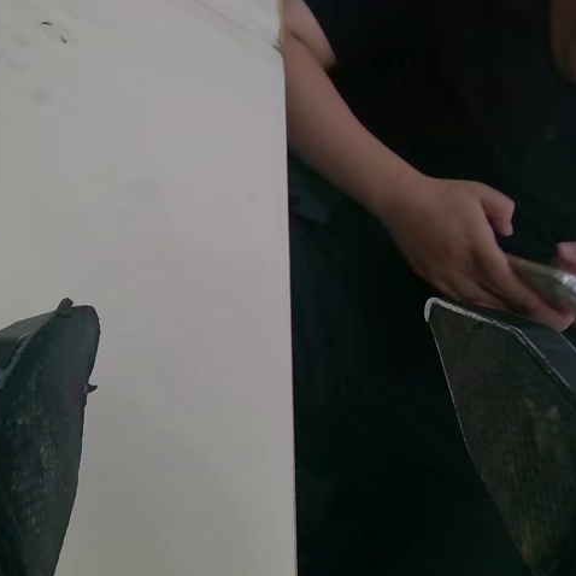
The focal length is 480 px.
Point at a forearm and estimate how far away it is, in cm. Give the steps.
Pixel: (327, 135)
Endpoints: (300, 156), (350, 111)
Size in the image = sqrt((350 - 300)**2 + (156 - 111)**2) = 67 px
Physical size ~ 6.9 cm
Depth = focal length * physical size / size in the image = 480 * 6.9 / 67 = 49.4 cm
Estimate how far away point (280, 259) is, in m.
0.232
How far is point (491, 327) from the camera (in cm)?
7.8
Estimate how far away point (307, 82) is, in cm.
49.3
